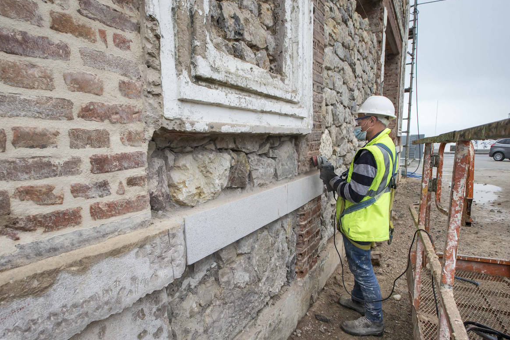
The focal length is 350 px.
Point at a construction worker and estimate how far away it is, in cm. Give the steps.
Position in the image: (365, 210)
Edge pixels: (358, 334), (372, 96)
Apparent span = sqrt((372 - 358)^2 + (334 - 96)^2) = 238 px
Actual span ≈ 169.8 cm
Depth = focal length * actual span / apparent span = 350 * 169.8 / 238 = 249.7 cm
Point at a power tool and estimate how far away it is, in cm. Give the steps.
Position in the image: (320, 165)
Edge pixels: (317, 155), (331, 191)
Apparent span = sqrt((331 - 317)^2 + (191 - 155)^2) = 39 px
Actual span ≈ 30.1 cm
Depth = focal length * actual span / apparent span = 350 * 30.1 / 39 = 270.1 cm
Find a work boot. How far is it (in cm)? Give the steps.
Position in the image: (363, 327)
Edge pixels: (341, 326), (382, 328)
Apparent span = sqrt((382 - 341)^2 + (328 - 326)^2) = 41 px
Actual span ≈ 31.0 cm
Depth = focal length * actual span / apparent span = 350 * 31.0 / 41 = 264.6 cm
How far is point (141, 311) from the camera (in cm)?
143.0
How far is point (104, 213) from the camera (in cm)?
132.2
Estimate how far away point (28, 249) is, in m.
1.168
